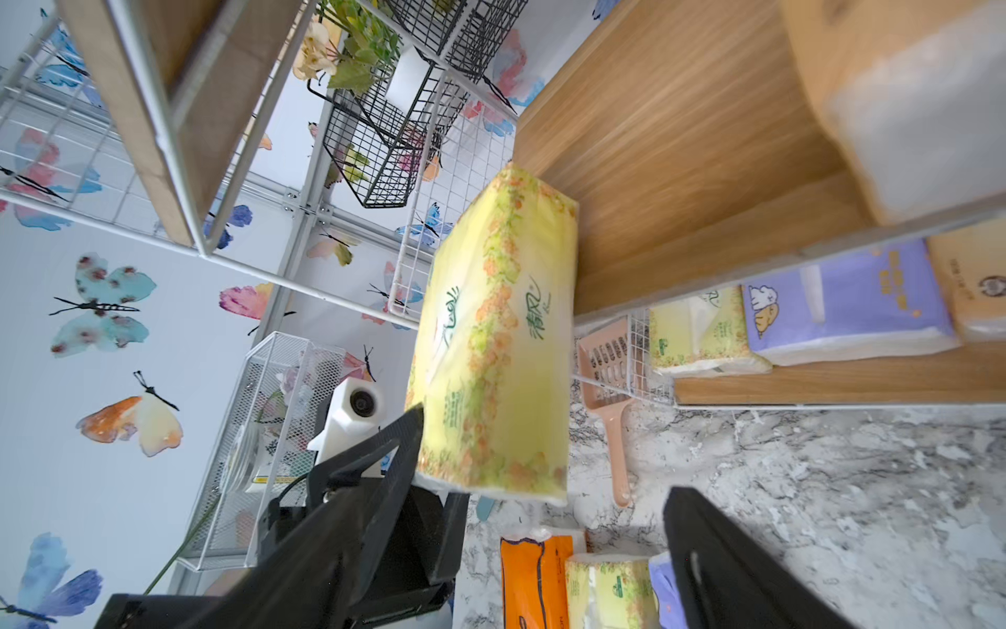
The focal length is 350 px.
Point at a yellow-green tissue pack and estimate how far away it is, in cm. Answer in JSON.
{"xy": [697, 326], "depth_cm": 31.9}
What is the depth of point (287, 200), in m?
0.690
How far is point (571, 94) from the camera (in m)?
0.242
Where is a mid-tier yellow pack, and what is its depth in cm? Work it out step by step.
Location: (494, 342)
Edges: (484, 494), (497, 174)
Size in the image = √((497 - 484)² + (494 - 174)²) = 320 px
True size ≈ 13.1 cm
Distance = focal length × true size / size in the image = 350 × 13.1 / 320 = 14.3 cm
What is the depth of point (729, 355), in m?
0.293
